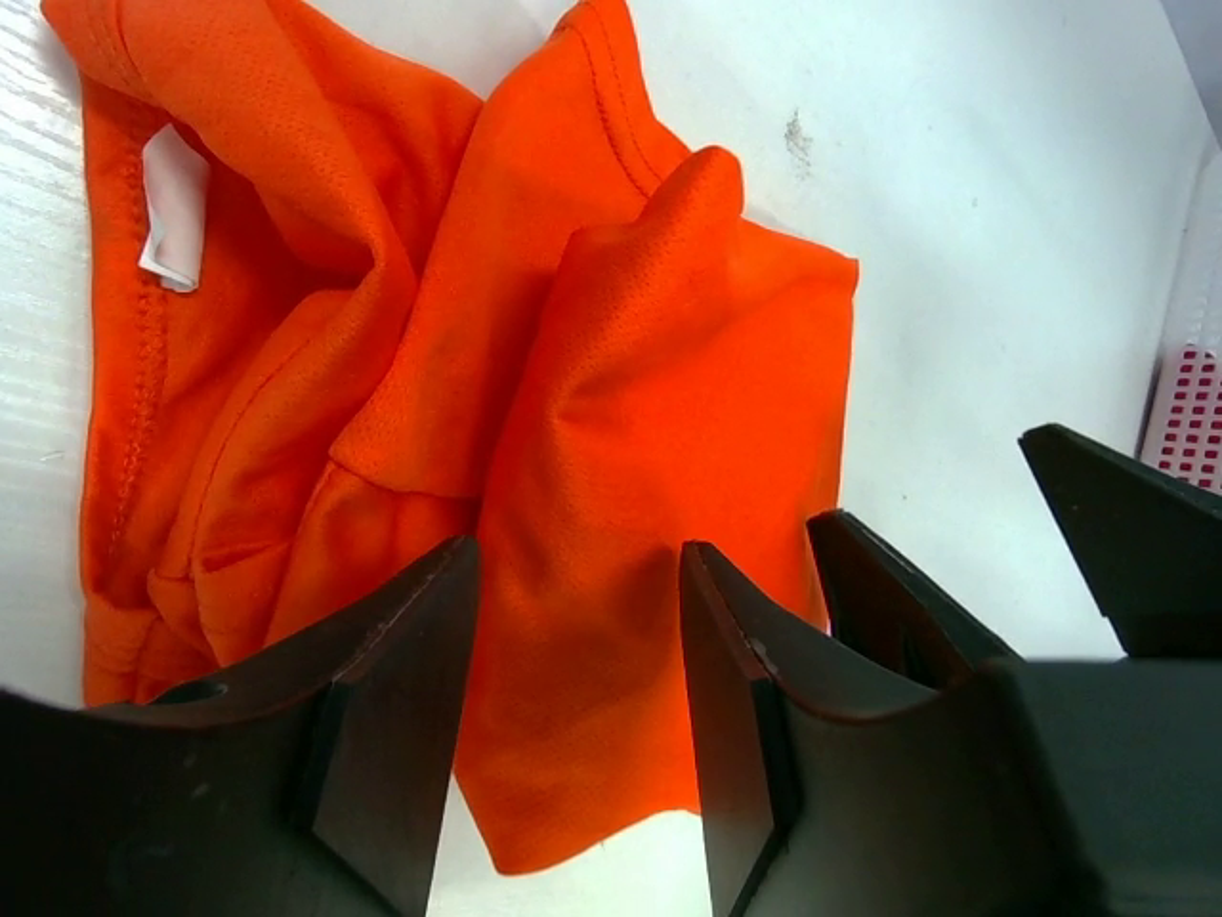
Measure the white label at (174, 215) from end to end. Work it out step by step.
True size ~ 3.0 cm
Edges: (173, 289), (176, 130)
Size in pixels = sqrt((176 - 173)**2 + (289 - 130)**2) = 159 px
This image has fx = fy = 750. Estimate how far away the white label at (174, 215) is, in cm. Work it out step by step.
Distance = focal length * true size / size in pixels = 750 * 3.0 / 159 = 14.2 cm
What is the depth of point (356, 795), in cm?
8.3
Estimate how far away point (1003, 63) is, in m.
0.360
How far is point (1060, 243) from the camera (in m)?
0.426
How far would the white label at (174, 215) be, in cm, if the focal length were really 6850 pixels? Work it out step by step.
Distance = focal length * true size / size in pixels = 6850 * 3.0 / 159 = 129.2 cm
